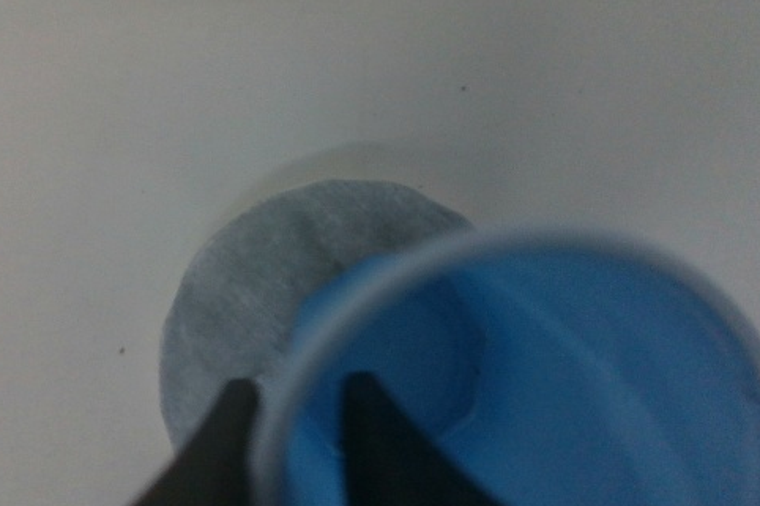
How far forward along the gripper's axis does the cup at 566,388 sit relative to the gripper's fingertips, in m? 0.049
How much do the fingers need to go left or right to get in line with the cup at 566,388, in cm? right by 6.5
